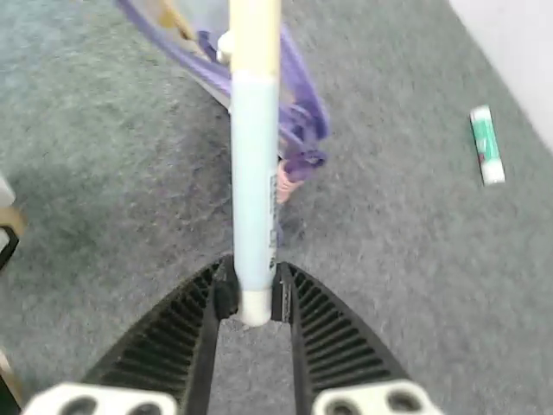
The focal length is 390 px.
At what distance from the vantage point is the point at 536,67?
1.398 feet

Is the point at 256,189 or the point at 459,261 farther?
the point at 459,261

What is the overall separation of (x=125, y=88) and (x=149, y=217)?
0.11 meters

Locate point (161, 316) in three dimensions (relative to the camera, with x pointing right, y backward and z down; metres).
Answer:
(-0.028, -0.100, 0.029)

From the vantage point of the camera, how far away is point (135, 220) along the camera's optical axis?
30.8 centimetres

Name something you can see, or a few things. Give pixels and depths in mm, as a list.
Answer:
- carpet (486,143): 417 mm

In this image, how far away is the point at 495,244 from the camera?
0.40m

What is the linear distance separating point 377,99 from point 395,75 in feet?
0.14

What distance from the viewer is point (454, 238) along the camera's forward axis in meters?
0.39

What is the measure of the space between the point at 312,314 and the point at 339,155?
0.944ft

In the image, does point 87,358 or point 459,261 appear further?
point 459,261

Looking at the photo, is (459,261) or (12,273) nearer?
(12,273)

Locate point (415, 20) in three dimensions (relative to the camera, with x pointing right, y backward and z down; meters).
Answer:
(0.164, -0.453, -0.211)

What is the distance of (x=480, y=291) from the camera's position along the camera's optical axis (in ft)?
1.25

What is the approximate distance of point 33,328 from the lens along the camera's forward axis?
0.27 metres

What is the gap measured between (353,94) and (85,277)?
29.9 cm

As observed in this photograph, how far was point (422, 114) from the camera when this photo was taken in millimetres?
421

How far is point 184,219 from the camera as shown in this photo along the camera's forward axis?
31.9 cm
